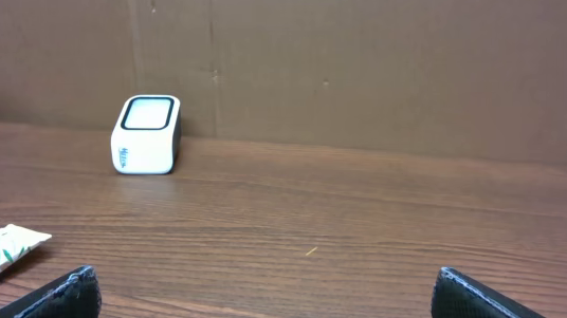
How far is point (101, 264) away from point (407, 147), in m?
about 0.520 metres
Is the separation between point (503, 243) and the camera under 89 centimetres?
yes
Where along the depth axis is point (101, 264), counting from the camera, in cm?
about 34.0 centimetres
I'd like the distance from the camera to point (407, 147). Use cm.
about 63.2 centimetres
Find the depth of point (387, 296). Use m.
about 0.329 metres
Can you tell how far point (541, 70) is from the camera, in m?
about 0.557 metres
